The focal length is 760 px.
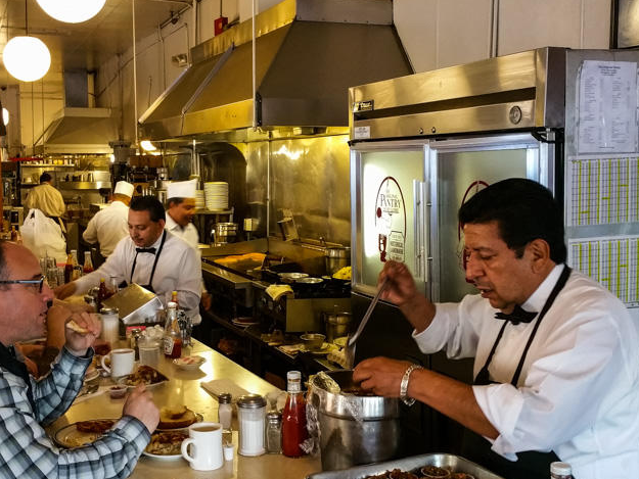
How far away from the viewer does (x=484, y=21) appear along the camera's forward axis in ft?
15.4

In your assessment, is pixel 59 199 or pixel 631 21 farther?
pixel 59 199

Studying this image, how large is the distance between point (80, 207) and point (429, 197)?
12.3 m

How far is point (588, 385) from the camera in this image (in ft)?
6.85

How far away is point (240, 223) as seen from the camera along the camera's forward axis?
828 centimetres

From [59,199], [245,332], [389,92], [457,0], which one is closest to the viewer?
[389,92]

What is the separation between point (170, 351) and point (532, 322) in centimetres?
189

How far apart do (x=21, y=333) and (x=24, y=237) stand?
248 inches

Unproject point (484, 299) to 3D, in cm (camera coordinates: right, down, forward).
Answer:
(61, 23, 293)

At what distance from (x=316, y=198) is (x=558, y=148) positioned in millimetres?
3790

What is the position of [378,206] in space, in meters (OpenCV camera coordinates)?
(0.33, -0.18, 4.31)

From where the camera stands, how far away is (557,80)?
118 inches

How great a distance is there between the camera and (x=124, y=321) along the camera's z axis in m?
4.15

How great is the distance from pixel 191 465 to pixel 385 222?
2.22 meters

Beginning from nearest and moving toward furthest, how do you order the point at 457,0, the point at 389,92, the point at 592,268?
the point at 592,268 → the point at 389,92 → the point at 457,0

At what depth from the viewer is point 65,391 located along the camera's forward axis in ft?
8.83

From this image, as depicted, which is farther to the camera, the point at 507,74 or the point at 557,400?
the point at 507,74

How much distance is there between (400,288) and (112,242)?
20.3 feet

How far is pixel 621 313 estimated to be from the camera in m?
2.21

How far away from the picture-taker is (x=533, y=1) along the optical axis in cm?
426

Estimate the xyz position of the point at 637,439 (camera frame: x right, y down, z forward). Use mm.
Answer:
(891, 564, 2239)

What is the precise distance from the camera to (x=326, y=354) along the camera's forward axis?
16.5 ft

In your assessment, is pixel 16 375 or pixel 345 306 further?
pixel 345 306
